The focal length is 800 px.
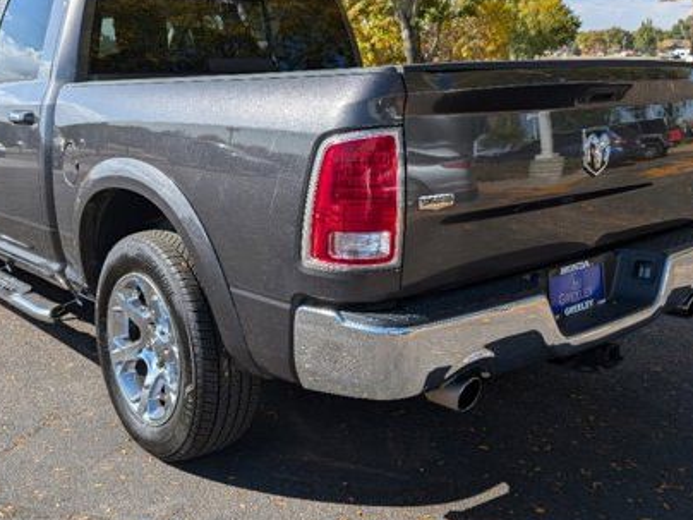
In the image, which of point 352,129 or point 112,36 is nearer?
point 352,129

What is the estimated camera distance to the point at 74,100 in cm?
337

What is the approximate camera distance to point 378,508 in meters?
2.88

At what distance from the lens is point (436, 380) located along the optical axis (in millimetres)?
2472

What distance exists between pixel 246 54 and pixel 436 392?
2.26 meters

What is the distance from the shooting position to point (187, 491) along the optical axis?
2945mm

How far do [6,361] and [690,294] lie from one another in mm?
3267

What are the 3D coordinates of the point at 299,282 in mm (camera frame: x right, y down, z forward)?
(-145, 67, 2430)

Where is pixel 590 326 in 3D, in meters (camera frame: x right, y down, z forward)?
(0.86, 0.23, 2.94)

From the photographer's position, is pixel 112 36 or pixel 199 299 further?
pixel 112 36

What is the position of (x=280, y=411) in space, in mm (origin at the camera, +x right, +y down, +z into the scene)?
(-303, 681, 3655)

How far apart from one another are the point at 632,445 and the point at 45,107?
291 cm

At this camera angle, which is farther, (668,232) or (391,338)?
(668,232)

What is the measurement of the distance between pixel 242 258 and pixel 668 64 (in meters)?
1.93

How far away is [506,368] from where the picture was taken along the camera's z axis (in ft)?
8.70

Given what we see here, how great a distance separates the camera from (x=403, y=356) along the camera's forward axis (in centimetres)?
235

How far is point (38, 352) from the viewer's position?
421 centimetres

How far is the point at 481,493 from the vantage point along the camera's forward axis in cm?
300

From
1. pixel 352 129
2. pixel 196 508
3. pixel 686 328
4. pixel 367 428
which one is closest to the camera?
pixel 352 129

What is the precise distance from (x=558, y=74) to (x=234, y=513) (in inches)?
73.6

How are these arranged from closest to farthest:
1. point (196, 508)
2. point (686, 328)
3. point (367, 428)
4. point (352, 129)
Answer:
point (352, 129)
point (196, 508)
point (367, 428)
point (686, 328)

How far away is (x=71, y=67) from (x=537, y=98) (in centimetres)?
209

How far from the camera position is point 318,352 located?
2.45 m
